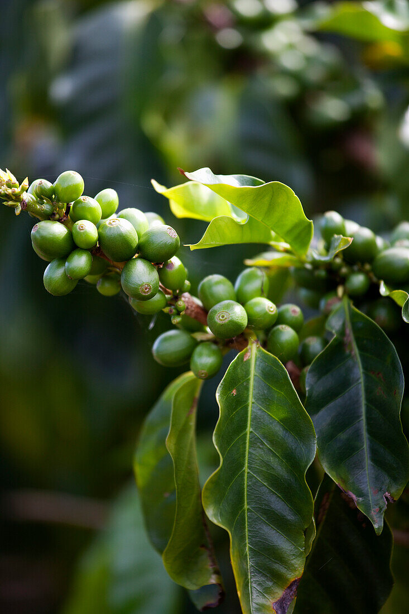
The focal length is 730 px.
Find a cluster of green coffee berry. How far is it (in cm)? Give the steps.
Position in the image: (238, 322)
Endpoints: (156, 339), (303, 320)
Apparent span = √((303 - 156)² + (339 - 320)²) = 148 px
Actual span ≈ 5.0 cm
Depth = focal length × actual span / apparent span = 730 × 5.0 / 148 = 24.7 cm
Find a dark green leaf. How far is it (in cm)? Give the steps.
Position in the image: (177, 489)
Endpoints: (165, 389), (191, 597)
Apparent span = √((191 - 165)² + (597 - 389)²) = 210 px
Actual span ≈ 7.3 cm
Depth = focal length × actual span / apparent span = 730 × 7.3 / 210 = 25.4 cm
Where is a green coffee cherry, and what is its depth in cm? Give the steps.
Position in the image: (173, 348)
Endpoints: (153, 356), (195, 339)
Apparent span = √((195 - 153)² + (356 - 339)²) = 45 px
Actual span ≈ 1.5 cm
Depth = focal length × actual span / apparent span = 730 × 1.5 / 45 = 24.3 cm
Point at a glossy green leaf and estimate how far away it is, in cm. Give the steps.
Position in the image: (360, 411)
Endpoints: (346, 297), (379, 533)
Apparent span = √((379 - 346)² + (533 - 297)²) = 238 px
Actual span ≈ 7.6 cm
Depth = focal length × actual span / apparent span = 730 × 7.6 / 238 = 23.3 cm
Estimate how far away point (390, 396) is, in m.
0.232
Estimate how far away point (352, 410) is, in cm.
23.6
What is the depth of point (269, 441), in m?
0.225
